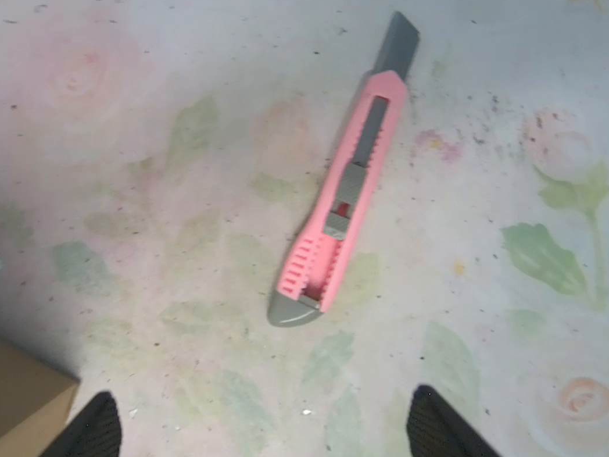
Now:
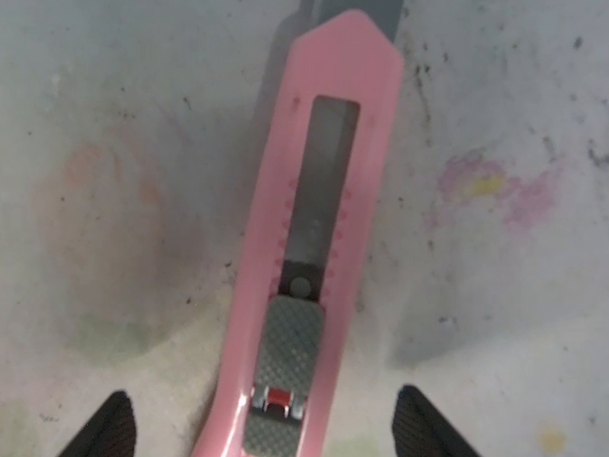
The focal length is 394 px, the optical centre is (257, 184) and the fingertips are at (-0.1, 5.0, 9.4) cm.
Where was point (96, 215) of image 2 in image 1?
[278, 130]
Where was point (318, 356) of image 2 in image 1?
[362, 191]
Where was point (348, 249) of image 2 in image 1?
[380, 150]
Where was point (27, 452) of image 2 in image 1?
[212, 237]
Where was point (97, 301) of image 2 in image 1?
[267, 166]
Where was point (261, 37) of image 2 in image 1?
[357, 76]
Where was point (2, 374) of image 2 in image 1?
[214, 194]
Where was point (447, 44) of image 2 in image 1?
[423, 89]
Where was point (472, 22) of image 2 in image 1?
[432, 84]
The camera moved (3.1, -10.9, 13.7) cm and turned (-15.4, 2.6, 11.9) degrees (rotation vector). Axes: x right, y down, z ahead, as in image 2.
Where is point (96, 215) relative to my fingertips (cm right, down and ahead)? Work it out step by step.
Same point in image 1: (278, 130)
Lens distortion: small
Corrected for the turn = (278, 130) rotated by (15.4, -2.6, -11.9) degrees = (237, 14)
Disparity in y = 14 - 215 = -201 px
Pixels from centre = 14 - 184 = -170 px
Depth = (focal length * move down - pixels from centre * move ahead) / disparity = (394 * (-10.9) - (-170) * 13.7) / (-201) = (-4294.6 - (-2329)) / (-201) = -1965.6 / (-201) = 9.8 cm
Right of the camera = (x - centre x) * depth / focal length = (96 - 257) * 9.8 / 394 = -4.0 cm
Down from the camera = (y - centre y) * depth / focal length = (215 - 184) * 9.8 / 394 = 0.8 cm
Offset = (right, down, depth) - fingertips = (-4.0, 0.8, 9.8) - (-0.1, 5.0, 9.4) = (-3.9, -4.2, 0.4) cm
Would the fingertips close on that exact spot? no
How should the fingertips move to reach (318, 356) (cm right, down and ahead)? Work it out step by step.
Same point in image 1: (362, 191)
Lens distortion: small
Corrected for the turn = (362, 191) rotated by (15.4, -2.6, -11.9) degrees = (335, 63)
Disparity in y = 63 - 356 = -293 px
Pixels from centre = 63 - 184 = -121 px
Depth = (focal length * move down - pixels from centre * move ahead) / disparity = (394 * (-10.9) - (-121) * 13.7) / (-293) = (-4294.6 - (-1657.7)) / (-293) = -2636.9 / (-293) = 9.0 cm
Right of the camera ~ 1.4 cm
Down from the camera ~ 3.6 cm
Offset = (right, down, depth) - fingertips = (1.4, 3.6, 9.0) - (-0.1, 5.0, 9.4) = (1.5, -1.4, -0.4) cm
Would the fingertips close on that exact spot? maybe
